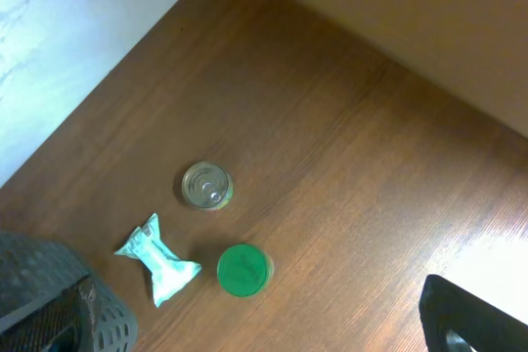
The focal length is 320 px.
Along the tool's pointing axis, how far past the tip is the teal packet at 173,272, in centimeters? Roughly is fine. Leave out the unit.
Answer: 29
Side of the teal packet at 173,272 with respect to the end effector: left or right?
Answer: left
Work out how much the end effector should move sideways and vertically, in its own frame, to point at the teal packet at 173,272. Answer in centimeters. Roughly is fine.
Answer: left 13, down 25
